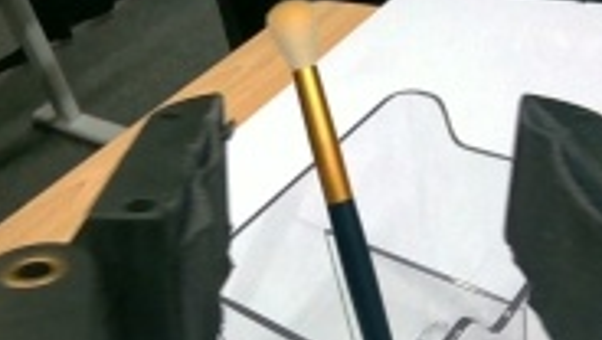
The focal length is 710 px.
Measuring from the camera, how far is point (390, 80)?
0.417m

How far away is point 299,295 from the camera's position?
7.51 inches

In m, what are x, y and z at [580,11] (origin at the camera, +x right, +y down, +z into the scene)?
(0.173, -0.098, 0.434)

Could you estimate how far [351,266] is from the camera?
0.571 ft

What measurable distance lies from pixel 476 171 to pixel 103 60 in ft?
6.713

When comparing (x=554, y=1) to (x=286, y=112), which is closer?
(x=286, y=112)

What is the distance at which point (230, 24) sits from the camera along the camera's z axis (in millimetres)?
1434

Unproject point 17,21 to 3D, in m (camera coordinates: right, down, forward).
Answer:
(-0.629, -0.331, 1.606)

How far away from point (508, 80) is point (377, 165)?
0.693 feet

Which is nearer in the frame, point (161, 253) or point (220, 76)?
point (161, 253)

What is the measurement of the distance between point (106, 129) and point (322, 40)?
131.6cm

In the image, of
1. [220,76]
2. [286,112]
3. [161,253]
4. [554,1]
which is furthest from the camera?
[220,76]

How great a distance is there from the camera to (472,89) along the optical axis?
1.282ft

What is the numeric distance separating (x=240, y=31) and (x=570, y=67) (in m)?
1.104

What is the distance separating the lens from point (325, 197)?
17.9 cm

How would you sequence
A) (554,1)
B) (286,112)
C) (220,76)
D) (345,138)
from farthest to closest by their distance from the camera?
(220,76) → (554,1) → (286,112) → (345,138)

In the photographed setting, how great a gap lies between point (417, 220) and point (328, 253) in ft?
0.124

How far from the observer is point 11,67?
7.124 ft

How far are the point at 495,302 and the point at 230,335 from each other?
0.062 meters

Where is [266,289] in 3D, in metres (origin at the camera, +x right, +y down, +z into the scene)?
(-0.009, 0.031, 0.182)

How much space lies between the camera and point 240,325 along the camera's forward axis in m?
0.159

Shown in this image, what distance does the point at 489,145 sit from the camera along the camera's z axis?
1.141 ft
